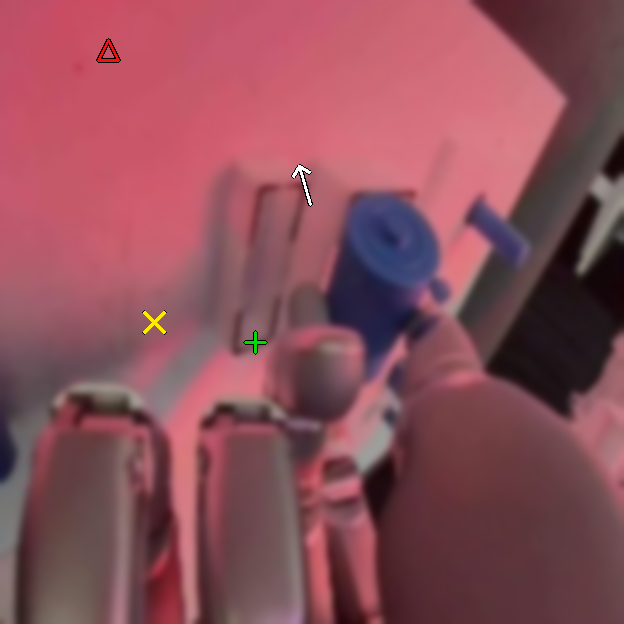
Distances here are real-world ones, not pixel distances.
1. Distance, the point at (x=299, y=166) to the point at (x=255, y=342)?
Around 55 millimetres.
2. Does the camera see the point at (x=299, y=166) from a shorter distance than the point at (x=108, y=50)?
No.
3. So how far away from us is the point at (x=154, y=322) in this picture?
Around 127 millimetres.
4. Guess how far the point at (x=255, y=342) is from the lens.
Around 151 millimetres.
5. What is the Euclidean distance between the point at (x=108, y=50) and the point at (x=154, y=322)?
Around 70 millimetres.
